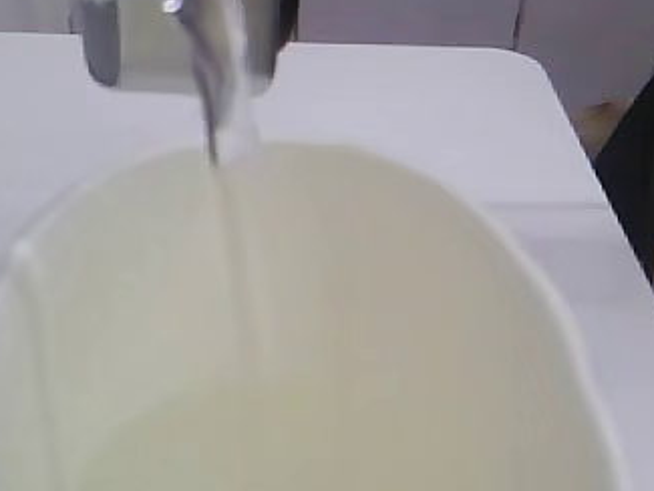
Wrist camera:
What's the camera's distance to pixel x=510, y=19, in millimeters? It's roughly 1735 millimeters from the lens.
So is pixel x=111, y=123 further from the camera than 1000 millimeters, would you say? no
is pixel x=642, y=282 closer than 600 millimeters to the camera yes
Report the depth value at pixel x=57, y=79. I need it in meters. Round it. Close to 0.51 meters.
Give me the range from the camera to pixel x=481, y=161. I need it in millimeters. That's 454 millimeters.
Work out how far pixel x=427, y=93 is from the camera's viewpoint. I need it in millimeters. Pixel x=427, y=93 sits about 513 millimeters away.
